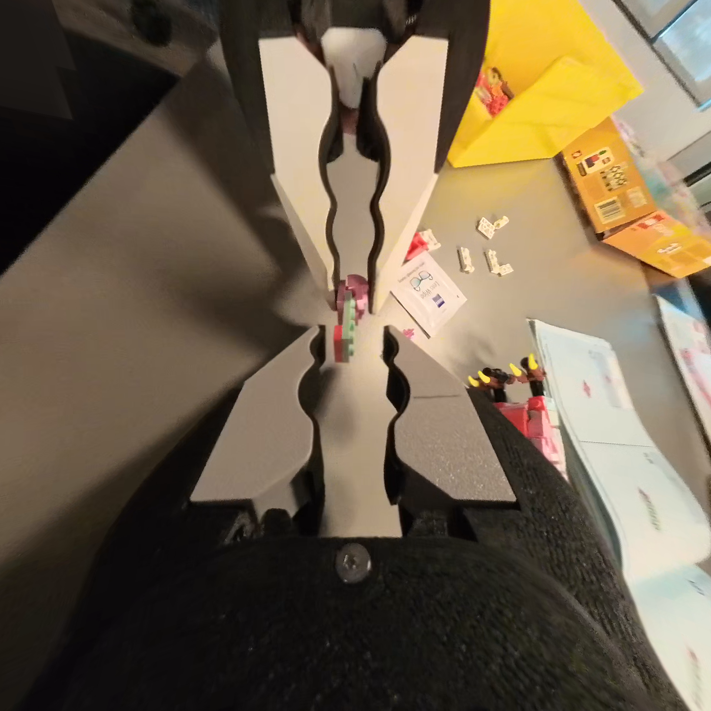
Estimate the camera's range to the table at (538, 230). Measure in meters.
0.336 m or so.
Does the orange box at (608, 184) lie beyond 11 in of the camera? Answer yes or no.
yes
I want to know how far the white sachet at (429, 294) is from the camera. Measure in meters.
About 0.211 m.
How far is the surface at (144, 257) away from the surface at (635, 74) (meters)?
It comes to 3.570 m.
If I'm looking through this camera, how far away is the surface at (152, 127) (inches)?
It's 6.4 in away.
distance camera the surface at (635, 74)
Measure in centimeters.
Depth: 217.6 cm.
